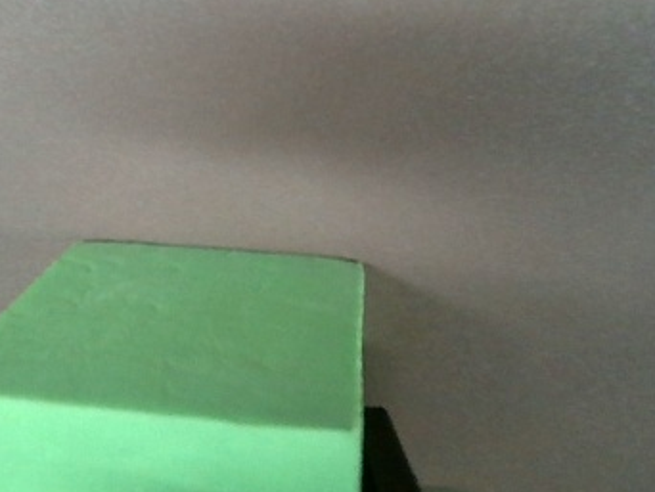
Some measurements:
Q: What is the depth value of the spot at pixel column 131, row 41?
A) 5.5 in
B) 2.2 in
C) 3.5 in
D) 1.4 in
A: A
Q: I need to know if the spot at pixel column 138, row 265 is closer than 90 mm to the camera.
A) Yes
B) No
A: B
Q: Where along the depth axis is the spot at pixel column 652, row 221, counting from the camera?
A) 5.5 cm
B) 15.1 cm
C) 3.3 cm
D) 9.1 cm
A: B
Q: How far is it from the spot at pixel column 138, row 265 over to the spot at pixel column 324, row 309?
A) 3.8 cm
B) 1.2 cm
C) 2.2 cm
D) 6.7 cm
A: A
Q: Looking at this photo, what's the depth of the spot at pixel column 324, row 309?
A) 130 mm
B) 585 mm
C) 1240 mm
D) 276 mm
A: A
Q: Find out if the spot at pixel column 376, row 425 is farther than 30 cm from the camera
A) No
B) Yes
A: A
